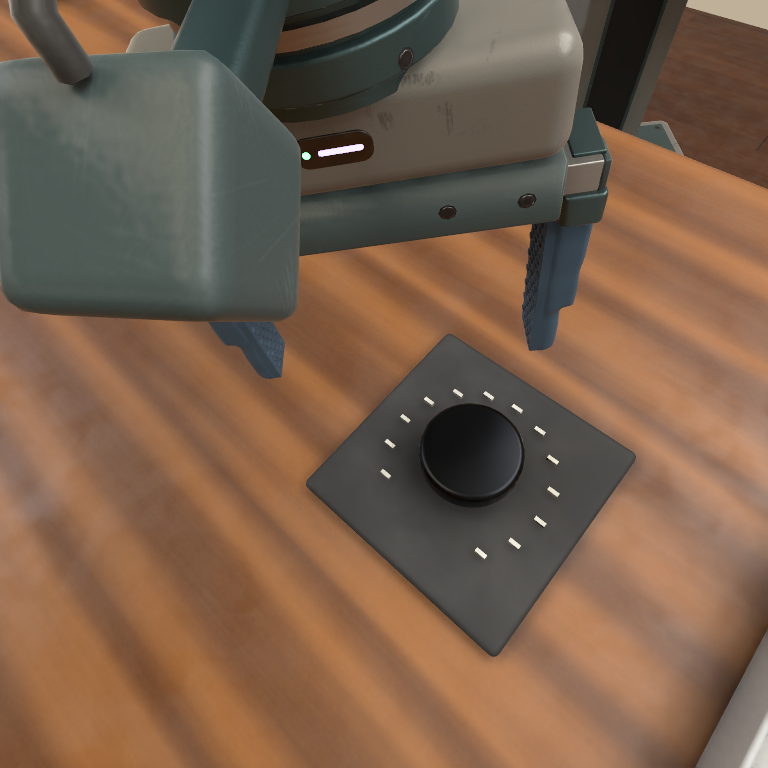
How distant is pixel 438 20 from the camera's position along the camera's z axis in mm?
100

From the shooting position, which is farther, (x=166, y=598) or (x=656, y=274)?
(x=656, y=274)

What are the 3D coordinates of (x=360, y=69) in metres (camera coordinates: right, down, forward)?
(-0.004, -0.060, 0.097)

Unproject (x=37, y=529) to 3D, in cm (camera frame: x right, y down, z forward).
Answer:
(-19.8, 8.3, 28.8)

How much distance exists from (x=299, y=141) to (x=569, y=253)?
0.096 metres

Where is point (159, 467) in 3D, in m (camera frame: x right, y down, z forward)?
(-0.133, 0.050, 0.300)

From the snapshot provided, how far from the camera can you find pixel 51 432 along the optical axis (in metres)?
0.318

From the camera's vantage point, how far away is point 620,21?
81.0 centimetres

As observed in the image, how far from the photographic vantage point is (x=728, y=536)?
25.4 cm

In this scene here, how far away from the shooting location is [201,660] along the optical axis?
249 mm

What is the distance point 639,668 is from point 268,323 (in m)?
0.230

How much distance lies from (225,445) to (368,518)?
100 millimetres

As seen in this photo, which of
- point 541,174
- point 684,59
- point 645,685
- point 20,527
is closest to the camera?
point 541,174

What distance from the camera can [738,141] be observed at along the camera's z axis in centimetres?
143.2

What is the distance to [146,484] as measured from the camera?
0.970 feet

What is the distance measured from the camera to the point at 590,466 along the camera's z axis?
0.885 ft

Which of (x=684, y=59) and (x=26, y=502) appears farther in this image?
(x=684, y=59)

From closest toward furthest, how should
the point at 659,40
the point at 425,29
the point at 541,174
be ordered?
the point at 425,29 → the point at 541,174 → the point at 659,40

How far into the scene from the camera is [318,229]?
0.140m

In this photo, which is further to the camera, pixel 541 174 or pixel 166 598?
pixel 166 598

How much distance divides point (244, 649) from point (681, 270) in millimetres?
346

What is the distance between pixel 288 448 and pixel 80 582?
130 millimetres

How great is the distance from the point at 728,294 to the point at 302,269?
282 millimetres
